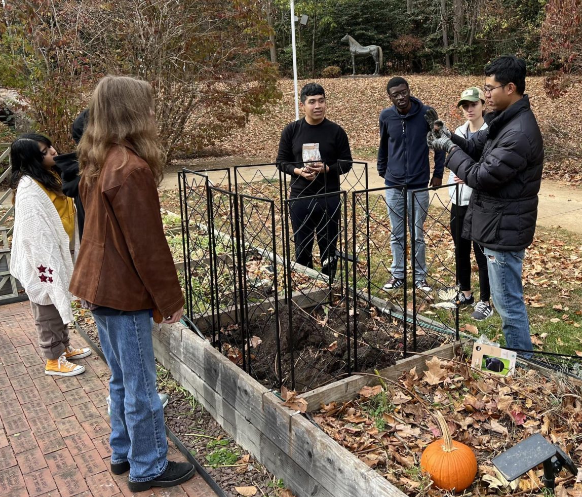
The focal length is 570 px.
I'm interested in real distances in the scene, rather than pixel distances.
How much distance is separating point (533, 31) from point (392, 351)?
66.7ft

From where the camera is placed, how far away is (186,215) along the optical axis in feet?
14.0

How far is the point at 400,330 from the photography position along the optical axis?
410cm

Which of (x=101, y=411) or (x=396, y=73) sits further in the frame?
(x=396, y=73)

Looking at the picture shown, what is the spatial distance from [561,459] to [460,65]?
87.2 ft

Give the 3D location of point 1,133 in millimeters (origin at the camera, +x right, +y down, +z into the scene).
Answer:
(-6116, -2431, 12035)

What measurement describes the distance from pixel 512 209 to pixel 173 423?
246 centimetres

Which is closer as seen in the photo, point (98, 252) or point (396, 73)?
point (98, 252)

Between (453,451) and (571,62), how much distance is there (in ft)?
34.4

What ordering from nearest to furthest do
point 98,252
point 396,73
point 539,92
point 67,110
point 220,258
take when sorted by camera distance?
1. point 98,252
2. point 220,258
3. point 67,110
4. point 539,92
5. point 396,73

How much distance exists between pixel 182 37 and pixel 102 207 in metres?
11.5

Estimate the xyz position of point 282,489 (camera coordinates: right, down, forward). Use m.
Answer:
(-0.04, 1.21, 2.87)

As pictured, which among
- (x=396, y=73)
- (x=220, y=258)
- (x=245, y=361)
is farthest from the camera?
(x=396, y=73)

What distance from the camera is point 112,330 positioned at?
9.08ft

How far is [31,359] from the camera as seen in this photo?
4603 millimetres

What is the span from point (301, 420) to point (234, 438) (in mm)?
780

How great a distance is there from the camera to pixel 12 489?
3.02 metres

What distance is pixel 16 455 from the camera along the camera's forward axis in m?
3.34

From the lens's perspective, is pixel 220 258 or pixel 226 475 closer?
pixel 226 475

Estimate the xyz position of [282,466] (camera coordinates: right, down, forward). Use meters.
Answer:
(-0.04, 1.11, 2.90)

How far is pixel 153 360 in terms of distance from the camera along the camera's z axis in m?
2.90

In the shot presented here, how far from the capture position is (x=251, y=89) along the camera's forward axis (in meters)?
14.3

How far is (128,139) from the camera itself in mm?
2653
